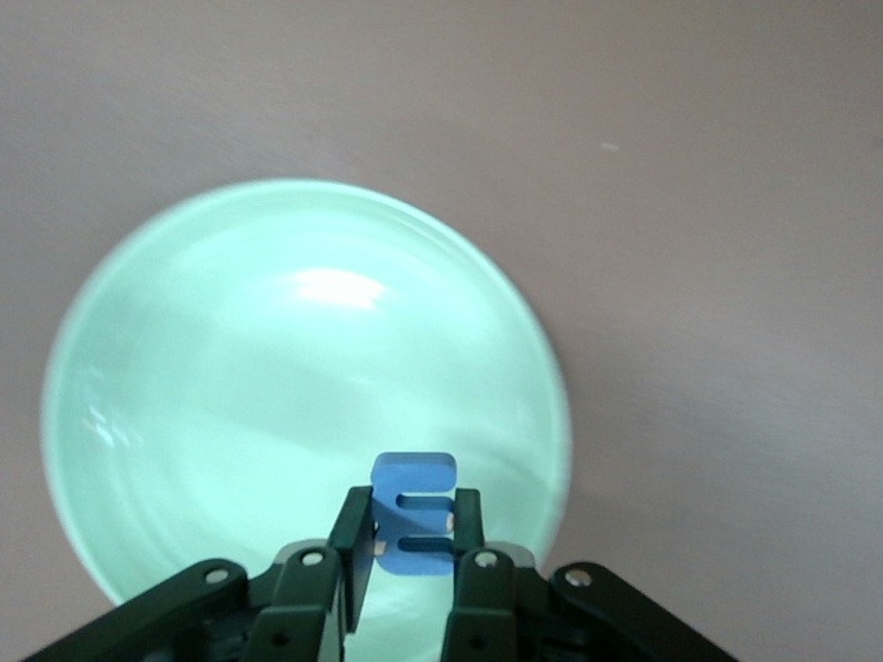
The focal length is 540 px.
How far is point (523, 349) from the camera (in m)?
0.204
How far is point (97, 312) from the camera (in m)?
0.203
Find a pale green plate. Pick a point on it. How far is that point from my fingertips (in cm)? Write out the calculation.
Where the fingertips would meet: pixel (412, 539), depth ≈ 16.4 cm
Pale green plate: pixel (290, 330), depth ≈ 22.1 cm
Ahead = object depth − fingertip depth = 22.1 − 16.4 = 5.7 cm
Right of the fingertips ≈ -5.4 cm
Down from the fingertips ≈ -6.5 cm
Total distance = √(ahead² + right² + down²) = √(5.7² + (-5.4)² + (-6.5)²) = 10.2 cm
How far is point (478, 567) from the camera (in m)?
0.115
